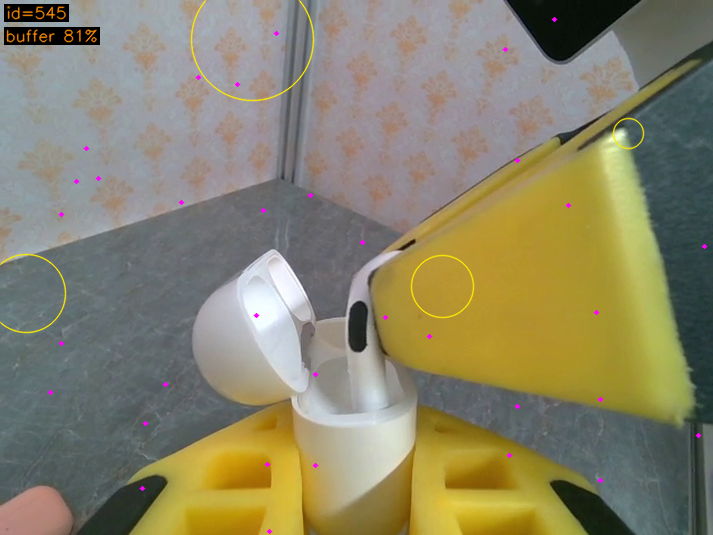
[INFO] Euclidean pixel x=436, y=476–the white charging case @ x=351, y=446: 13 mm
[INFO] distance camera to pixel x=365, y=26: 689 mm
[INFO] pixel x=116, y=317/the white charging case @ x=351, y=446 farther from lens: Pixel x=116, y=317
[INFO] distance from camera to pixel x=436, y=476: 63 mm
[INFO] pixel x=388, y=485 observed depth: 67 mm
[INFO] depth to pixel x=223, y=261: 575 mm
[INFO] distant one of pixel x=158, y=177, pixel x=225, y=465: Pixel x=158, y=177
